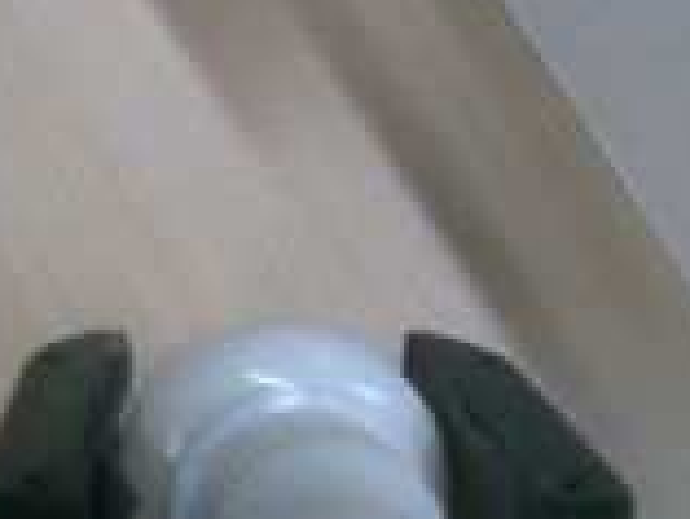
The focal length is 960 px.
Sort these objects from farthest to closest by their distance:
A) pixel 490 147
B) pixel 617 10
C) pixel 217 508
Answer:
pixel 490 147
pixel 617 10
pixel 217 508

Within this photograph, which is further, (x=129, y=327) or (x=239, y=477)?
(x=129, y=327)

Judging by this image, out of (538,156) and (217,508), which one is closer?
(217,508)

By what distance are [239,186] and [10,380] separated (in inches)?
2.21

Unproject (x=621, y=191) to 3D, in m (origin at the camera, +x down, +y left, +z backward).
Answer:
(-0.012, -0.052, -0.198)

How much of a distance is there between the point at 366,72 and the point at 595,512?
0.127 metres

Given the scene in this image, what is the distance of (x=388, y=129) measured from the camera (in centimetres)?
18.9

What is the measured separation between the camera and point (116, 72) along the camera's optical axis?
179 mm

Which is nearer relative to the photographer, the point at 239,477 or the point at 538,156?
the point at 239,477

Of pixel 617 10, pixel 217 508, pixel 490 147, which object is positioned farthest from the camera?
pixel 490 147

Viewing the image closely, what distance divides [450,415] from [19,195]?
0.361 feet

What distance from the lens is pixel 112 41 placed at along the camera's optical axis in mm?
180

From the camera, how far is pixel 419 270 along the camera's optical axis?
0.187 m

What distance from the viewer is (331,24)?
189 millimetres

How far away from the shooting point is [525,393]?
0.094 meters

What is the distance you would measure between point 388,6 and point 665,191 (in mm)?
61

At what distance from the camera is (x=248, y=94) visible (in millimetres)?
184

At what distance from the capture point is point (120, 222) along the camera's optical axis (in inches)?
6.93

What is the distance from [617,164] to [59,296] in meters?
0.109

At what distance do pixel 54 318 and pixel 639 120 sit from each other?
0.362 ft

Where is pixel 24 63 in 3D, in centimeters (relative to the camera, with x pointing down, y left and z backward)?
(-3.7, 6.0, -17.6)

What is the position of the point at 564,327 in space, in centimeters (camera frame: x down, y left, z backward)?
(1.3, -4.1, -19.2)

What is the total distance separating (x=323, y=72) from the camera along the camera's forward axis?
0.617ft
